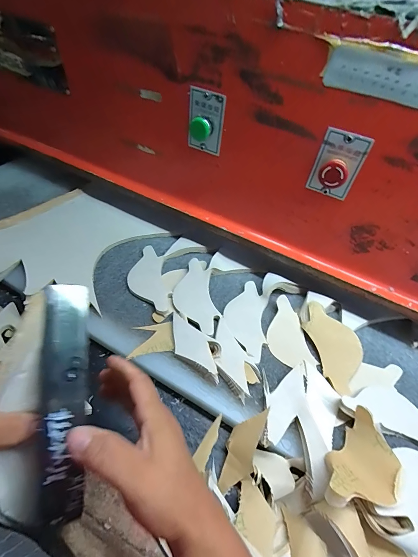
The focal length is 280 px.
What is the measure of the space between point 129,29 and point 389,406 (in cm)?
77.5

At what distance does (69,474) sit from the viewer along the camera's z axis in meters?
0.212

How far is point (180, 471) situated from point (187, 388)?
248 mm

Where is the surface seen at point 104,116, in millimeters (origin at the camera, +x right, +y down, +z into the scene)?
(-233, -363, 631)

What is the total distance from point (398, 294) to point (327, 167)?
0.838ft

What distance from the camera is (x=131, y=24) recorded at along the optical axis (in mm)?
490

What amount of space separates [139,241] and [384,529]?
600 mm

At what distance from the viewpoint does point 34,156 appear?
695mm

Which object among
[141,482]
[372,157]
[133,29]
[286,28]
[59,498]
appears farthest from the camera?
[133,29]

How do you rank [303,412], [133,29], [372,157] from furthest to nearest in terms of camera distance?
[133,29], [303,412], [372,157]

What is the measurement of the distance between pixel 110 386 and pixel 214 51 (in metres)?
0.438

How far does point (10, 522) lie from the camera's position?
0.223m

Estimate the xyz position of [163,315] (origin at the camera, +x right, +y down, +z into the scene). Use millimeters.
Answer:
(-83, 68, 513)

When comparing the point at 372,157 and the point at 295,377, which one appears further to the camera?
the point at 295,377

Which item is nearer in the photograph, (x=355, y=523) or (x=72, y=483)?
(x=72, y=483)

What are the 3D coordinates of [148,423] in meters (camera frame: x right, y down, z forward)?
(-0.048, 0.114, 0.221)

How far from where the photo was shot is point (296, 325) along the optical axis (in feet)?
1.703

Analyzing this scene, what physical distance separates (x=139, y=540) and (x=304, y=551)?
197 mm

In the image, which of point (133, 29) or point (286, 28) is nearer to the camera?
point (286, 28)

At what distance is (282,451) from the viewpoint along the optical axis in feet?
1.304

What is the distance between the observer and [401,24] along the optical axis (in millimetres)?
276

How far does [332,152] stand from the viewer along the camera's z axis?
38.9cm

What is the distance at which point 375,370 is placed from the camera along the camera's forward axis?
0.481 metres
